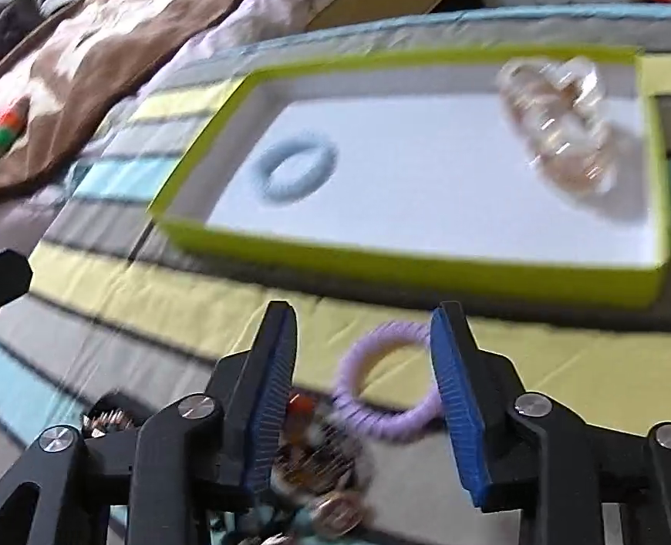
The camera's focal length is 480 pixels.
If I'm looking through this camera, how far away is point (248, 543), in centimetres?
16.8 centimetres
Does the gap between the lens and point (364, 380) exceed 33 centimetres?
Nope
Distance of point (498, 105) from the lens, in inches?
10.6 inches
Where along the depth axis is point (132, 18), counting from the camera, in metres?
0.953 metres
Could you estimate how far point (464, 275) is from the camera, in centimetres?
19.4 centimetres
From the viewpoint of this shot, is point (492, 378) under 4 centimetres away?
Nope
